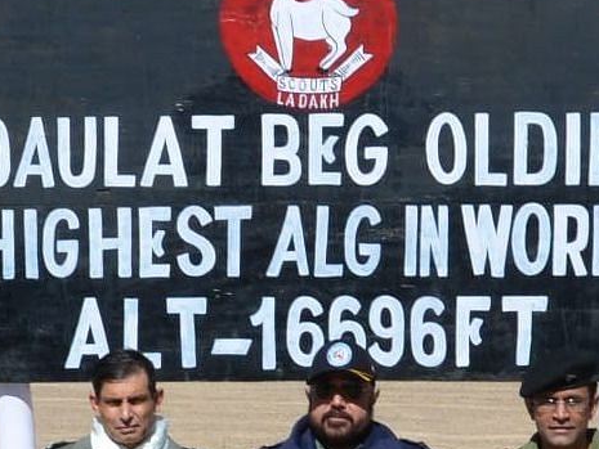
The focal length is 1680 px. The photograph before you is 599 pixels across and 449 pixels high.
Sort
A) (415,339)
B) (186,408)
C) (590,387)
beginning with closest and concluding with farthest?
(590,387)
(415,339)
(186,408)

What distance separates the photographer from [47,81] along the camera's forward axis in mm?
6108

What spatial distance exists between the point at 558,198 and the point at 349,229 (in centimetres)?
75

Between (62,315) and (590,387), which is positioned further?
(62,315)

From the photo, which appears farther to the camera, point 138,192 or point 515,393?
point 515,393

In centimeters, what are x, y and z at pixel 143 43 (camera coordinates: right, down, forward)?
(-57, -66, 614)

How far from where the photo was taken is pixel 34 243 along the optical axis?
609 centimetres

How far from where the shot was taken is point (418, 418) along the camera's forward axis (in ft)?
46.2

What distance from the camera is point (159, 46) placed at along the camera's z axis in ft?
20.1

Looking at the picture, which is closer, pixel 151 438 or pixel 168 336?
pixel 151 438

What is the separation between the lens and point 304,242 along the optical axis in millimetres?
6094

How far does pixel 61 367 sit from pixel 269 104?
1.22 m

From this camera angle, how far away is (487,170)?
608cm

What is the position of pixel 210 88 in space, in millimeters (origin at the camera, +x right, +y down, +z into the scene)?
(-323, -496, 6120)

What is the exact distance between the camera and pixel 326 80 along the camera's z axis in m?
6.11

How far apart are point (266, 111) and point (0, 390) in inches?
56.4

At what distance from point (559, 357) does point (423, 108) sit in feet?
4.50

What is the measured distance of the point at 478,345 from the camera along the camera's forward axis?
19.9 ft

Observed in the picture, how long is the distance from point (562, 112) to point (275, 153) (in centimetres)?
104

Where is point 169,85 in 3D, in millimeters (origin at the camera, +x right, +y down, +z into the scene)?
(-474, -507, 6127)

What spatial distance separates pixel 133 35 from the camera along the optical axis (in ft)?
20.1

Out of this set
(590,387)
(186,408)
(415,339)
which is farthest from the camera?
(186,408)

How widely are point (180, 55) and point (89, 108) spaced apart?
1.26 feet
